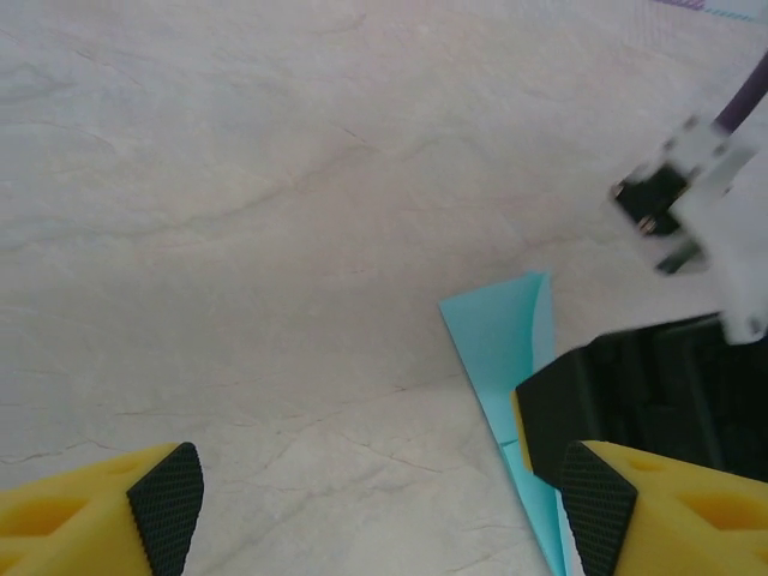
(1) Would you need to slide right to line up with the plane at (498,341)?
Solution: yes
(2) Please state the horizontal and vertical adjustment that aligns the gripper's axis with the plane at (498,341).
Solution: right by 0.080 m, down by 0.096 m
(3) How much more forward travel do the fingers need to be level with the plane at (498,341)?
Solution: 0.198 m
